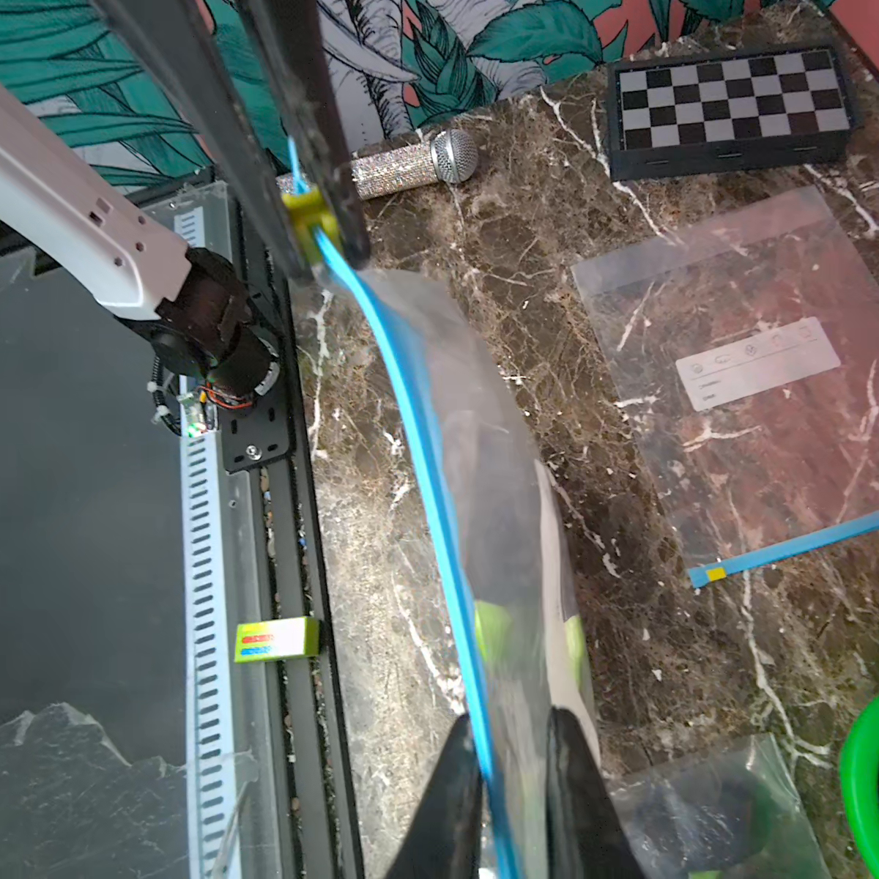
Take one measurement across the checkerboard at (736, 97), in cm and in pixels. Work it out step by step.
Physical span ≈ 22.3 cm
Edges: (620, 108), (840, 89)
Span in pixels = √((840 - 620)² + (108 - 89)²) = 221 px
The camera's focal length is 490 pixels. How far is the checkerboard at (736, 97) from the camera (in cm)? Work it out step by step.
Depth = focal length · physical span / span in pixels = 490 · 22.3 / 221 = 49.4 cm
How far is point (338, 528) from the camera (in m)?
0.460
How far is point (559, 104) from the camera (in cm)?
60.2
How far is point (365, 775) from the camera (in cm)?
39.1
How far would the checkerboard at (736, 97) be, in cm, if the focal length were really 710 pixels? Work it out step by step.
Depth = focal length · physical span / span in pixels = 710 · 22.3 / 221 = 71.6 cm
